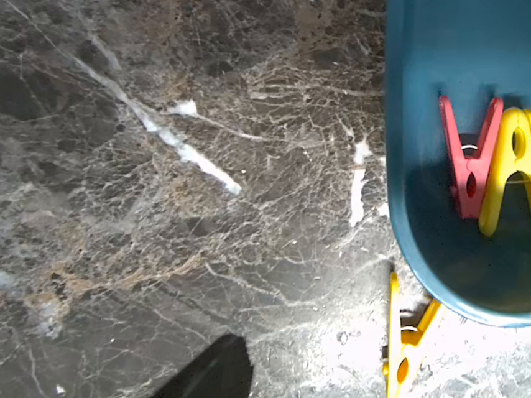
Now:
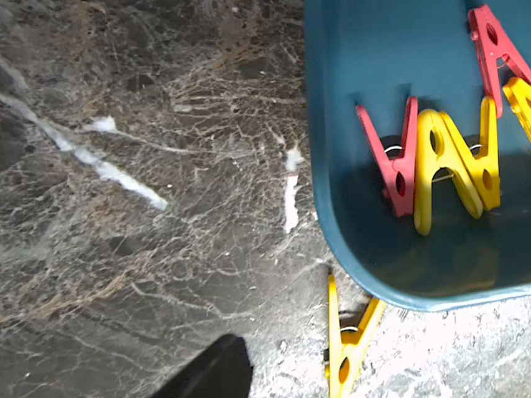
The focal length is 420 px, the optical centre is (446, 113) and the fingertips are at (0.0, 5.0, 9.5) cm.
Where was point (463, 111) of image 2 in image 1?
out of view
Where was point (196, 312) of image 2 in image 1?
[263, 297]
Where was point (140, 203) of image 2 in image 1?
[216, 186]
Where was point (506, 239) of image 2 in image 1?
out of view
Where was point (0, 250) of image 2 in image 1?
[92, 221]
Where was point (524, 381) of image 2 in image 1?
out of view
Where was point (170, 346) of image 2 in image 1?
[238, 327]
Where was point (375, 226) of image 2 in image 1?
[441, 225]
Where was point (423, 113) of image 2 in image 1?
[509, 111]
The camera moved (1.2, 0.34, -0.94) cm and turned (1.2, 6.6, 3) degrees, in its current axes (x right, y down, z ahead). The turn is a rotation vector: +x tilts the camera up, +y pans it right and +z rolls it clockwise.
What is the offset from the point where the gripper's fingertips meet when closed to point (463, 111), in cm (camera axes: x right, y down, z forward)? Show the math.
Match in image 1: out of view, so can't triangulate
Estimated depth ≈ 22.9 cm
Right of the camera = (x - centre x) · depth / focal length = (463 - 446) · 22.9 / 420 = 0.9 cm
Down from the camera = (y - centre y) · depth / focal length = (111 - 113) · 22.9 / 420 = -0.1 cm
From the fingertips = (right, down, depth) - fingertips = (0.9, -0.1, 22.9) - (0.0, 5.0, 9.5) = (0.9, -5.1, 13.4) cm
Would the fingertips close on that exact spot? no
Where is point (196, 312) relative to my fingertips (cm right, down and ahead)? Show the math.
Match in image 1: (263, 297)
Lens distortion: small
Without the rotation = (263, 297) rotated by (-1.2, -6.6, -3) degrees = (211, 330)
Parallax in y = 330 - 312 = 18 px
Pixels from centre = 330 - 113 = 217 px
Depth = (focal length · move down - pixels from centre · move ahead) / parallax = (420 · 0.34 - 217 · (-0.94)) / 18 = (142.8 - (-203.98)) / 18 = 346.78 / 18 = 19.3 cm
Right of the camera ≈ -11.5 cm
Down from the camera ≈ 8.6 cm
From the fingertips = (right, down, depth) - fingertips = (-11.5, 8.6, 19.3) - (0.0, 5.0, 9.5) = (-11.5, 3.6, 9.8) cm
Would the fingertips close on that exact spot? no
